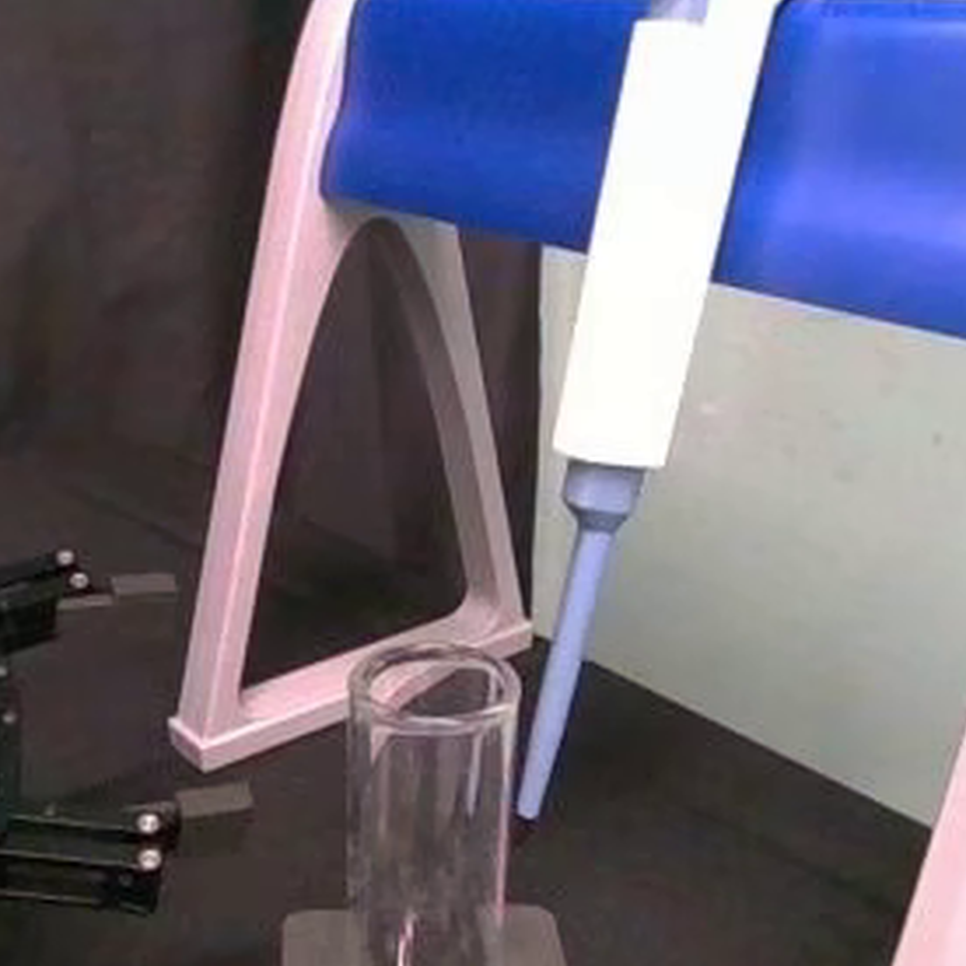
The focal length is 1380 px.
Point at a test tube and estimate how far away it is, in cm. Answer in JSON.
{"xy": [435, 680], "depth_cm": 14.1}
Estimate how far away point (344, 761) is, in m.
0.513
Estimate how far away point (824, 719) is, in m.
0.865
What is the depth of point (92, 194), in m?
0.784
